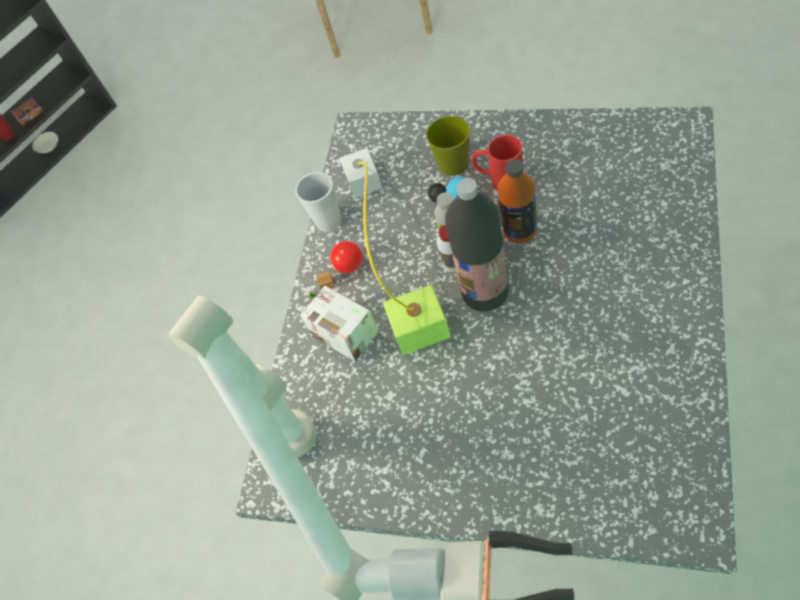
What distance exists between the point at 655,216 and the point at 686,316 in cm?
21.9

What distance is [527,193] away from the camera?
1.38 m

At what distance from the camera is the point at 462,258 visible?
130.0cm

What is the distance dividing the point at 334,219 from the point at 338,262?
11.9cm

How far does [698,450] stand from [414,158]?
2.655 feet

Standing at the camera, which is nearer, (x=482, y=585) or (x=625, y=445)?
(x=482, y=585)

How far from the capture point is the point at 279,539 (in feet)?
7.16

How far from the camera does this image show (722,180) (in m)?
2.52

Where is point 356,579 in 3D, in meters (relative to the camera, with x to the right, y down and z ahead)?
(-0.061, 0.394, 1.106)

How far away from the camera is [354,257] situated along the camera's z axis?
58.79 inches

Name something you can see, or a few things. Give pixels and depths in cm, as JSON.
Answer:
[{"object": "bottle", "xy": [477, 248], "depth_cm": 126.3}, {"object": "cup", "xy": [449, 137], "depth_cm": 160.6}]

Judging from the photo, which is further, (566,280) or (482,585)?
(566,280)

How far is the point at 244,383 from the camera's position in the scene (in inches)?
41.69

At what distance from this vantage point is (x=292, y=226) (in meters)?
2.74

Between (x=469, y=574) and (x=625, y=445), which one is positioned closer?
(x=469, y=574)

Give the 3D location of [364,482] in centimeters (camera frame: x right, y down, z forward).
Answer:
(-5.9, 30.5, 131.2)

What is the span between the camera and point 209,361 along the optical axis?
104.5 cm

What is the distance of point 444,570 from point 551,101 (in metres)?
2.11
